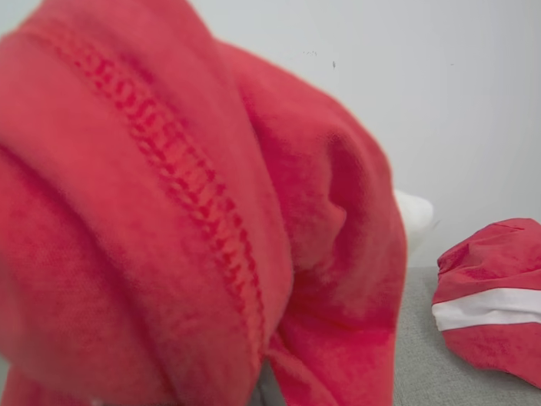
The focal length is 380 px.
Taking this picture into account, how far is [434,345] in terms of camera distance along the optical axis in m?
0.37

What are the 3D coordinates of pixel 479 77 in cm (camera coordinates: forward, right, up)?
(59.6, 28.7, 17.3)

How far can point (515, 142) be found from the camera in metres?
0.62

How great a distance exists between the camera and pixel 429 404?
31.0 centimetres

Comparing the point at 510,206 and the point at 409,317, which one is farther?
the point at 510,206

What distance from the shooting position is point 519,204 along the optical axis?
64.5 cm

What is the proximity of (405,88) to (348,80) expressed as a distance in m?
0.08

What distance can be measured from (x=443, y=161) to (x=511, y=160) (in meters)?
0.09

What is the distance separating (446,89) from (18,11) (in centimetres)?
67.6

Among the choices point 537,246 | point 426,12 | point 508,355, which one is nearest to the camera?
point 508,355

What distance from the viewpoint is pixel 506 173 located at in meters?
0.63

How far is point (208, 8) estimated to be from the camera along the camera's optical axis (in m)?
0.58

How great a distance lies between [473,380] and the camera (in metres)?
0.32

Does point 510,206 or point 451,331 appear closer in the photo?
point 451,331

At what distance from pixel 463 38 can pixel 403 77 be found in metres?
0.09

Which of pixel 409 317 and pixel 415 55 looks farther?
pixel 415 55

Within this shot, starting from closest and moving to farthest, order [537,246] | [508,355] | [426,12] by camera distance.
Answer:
1. [508,355]
2. [537,246]
3. [426,12]

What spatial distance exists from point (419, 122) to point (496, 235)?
0.27 metres

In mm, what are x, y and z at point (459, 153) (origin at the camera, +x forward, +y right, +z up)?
(628, 280, 72)

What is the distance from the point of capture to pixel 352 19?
0.58 meters

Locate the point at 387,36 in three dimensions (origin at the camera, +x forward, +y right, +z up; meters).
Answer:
(0.585, 0.158, 0.229)

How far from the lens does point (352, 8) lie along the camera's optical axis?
0.58 metres

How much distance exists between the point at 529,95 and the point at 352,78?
24.6 centimetres
